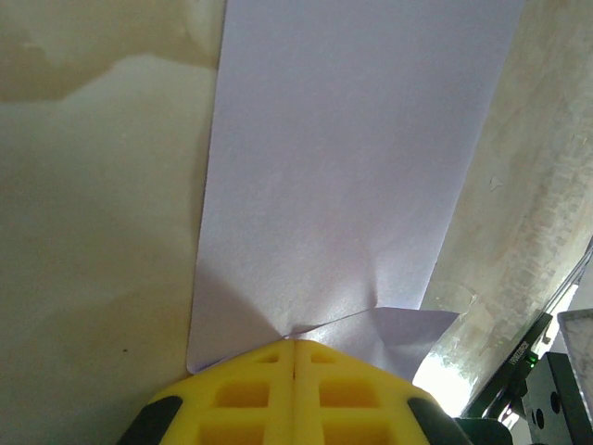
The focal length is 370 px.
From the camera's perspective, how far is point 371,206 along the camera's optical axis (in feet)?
0.317

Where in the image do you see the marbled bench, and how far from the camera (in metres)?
[84,233], 0.051 metres

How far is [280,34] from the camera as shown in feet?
0.198

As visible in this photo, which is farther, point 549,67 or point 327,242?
point 549,67

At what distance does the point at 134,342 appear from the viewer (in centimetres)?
6.2

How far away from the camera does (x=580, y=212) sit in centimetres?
34.9

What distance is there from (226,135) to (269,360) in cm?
5.0

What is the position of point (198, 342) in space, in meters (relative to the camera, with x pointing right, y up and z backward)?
(-0.018, -0.023, -0.072)

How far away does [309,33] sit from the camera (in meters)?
0.064

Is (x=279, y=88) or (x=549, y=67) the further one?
(x=549, y=67)

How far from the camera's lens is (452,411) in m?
0.274

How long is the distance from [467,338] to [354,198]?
0.176 m

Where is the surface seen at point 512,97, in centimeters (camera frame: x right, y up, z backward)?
(8.4, 4.8, -13.6)

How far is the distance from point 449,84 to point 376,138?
0.111ft

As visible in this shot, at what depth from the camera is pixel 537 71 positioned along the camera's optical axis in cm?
14.4

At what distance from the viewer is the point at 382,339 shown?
0.425 ft

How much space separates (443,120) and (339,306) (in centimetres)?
6.2

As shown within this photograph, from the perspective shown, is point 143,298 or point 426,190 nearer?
point 143,298
